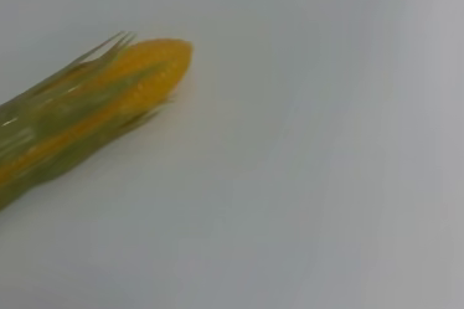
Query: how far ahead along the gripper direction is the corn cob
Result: Approximately 0.250 metres
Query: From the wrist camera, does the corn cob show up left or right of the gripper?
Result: Left
